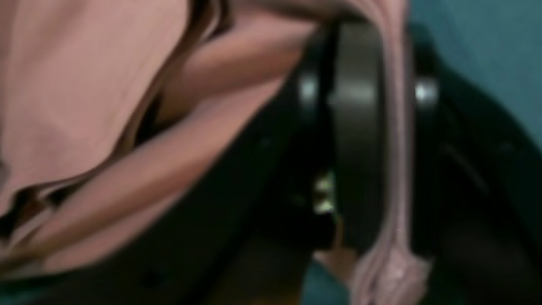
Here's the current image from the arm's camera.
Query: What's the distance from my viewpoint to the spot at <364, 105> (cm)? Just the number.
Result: 8.9
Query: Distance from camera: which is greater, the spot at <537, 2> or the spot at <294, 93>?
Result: spot at <537, 2>
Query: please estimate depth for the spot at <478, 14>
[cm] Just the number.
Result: 12.6
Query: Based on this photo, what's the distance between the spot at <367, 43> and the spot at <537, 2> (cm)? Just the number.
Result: 5.2
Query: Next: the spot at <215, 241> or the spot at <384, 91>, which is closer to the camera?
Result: spot at <215, 241>
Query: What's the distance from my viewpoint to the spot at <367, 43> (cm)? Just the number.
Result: 9.4
